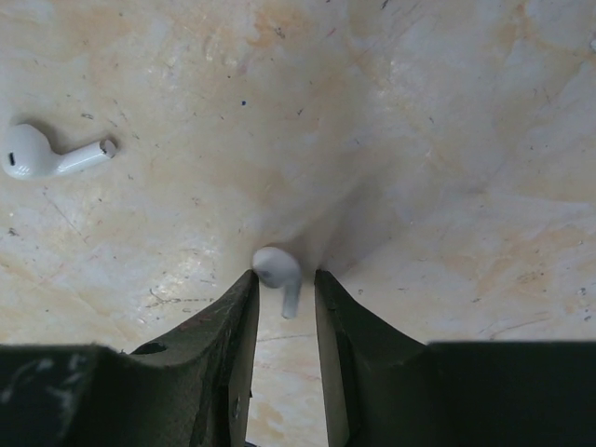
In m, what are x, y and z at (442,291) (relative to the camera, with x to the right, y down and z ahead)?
(0.061, 0.027, 0.154)

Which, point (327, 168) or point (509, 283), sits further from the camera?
point (509, 283)

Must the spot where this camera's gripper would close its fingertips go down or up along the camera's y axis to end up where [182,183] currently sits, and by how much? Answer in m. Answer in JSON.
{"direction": "up", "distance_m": 0.035}

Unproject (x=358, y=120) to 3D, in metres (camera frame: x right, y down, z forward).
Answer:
(0.018, -0.032, 0.109)

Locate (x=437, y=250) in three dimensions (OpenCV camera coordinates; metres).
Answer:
(0.053, 0.009, 0.139)

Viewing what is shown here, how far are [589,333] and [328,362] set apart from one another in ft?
0.48

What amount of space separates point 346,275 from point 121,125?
0.10 m

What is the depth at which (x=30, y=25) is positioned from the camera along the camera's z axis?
0.311ft

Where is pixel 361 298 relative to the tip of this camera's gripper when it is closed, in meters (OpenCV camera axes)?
(0.031, 0.011, 0.008)

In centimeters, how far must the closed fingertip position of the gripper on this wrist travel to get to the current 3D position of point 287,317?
2.7

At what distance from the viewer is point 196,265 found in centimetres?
14.8

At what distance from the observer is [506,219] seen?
130 millimetres

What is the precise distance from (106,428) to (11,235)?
5.62 inches

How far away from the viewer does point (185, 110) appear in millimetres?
108

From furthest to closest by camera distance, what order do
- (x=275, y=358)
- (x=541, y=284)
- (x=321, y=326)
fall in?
(x=275, y=358) → (x=541, y=284) → (x=321, y=326)

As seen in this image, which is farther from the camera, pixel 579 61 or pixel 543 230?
pixel 543 230

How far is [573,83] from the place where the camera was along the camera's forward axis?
0.10 meters

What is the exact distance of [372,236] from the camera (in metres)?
0.14

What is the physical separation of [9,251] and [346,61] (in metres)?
0.15

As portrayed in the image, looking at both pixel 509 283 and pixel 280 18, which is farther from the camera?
pixel 509 283

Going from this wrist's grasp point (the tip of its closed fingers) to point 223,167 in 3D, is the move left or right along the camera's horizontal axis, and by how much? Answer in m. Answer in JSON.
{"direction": "left", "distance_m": 0.020}

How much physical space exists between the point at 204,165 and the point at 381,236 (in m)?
0.07

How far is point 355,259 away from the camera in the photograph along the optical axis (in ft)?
0.47

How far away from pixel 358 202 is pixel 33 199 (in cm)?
11.6

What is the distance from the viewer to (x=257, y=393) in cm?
21.0

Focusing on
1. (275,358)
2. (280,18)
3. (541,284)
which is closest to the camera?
(280,18)

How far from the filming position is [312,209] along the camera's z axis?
0.423 ft
